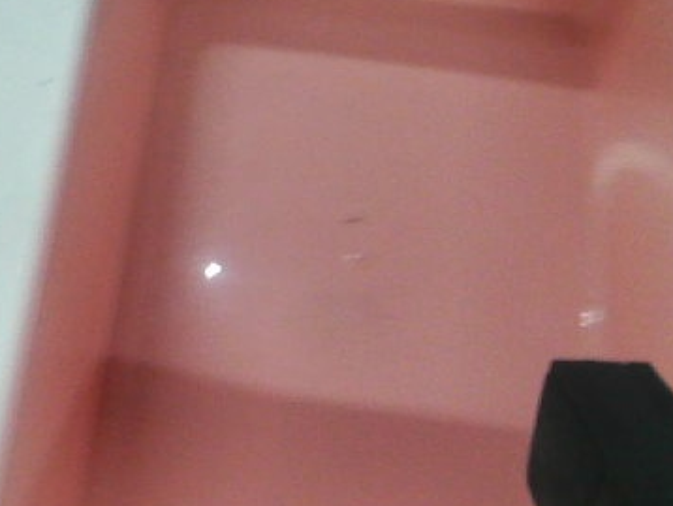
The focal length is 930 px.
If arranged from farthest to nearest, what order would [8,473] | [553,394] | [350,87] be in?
[350,87] > [8,473] > [553,394]

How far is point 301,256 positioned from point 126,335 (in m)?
0.082

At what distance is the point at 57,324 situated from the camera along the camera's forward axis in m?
0.308

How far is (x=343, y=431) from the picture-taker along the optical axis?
1.241 feet

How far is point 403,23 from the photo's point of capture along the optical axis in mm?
447

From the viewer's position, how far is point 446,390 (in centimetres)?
38.7

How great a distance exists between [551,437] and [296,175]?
312 mm

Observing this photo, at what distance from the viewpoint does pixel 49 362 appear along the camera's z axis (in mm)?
302

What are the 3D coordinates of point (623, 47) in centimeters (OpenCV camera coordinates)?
(12.7, -9.2, 42.7)

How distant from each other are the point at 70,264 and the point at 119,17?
0.103m

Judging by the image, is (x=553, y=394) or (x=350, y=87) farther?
(x=350, y=87)

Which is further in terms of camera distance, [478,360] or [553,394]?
[478,360]

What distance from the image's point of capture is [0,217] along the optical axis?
0.390 meters

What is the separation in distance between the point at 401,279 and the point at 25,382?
0.177 metres

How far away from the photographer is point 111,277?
0.375m

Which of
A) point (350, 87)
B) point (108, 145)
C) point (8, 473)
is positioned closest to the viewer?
point (8, 473)

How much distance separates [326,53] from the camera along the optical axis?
1.438 ft

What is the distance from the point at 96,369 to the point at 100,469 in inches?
1.52

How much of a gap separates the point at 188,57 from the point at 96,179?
111 mm

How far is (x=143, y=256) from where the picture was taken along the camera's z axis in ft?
1.300

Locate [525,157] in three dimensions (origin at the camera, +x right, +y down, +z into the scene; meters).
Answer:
(0.085, -0.044, 0.431)

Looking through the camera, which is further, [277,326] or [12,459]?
[277,326]

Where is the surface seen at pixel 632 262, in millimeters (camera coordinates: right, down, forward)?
(120, 3, 392)
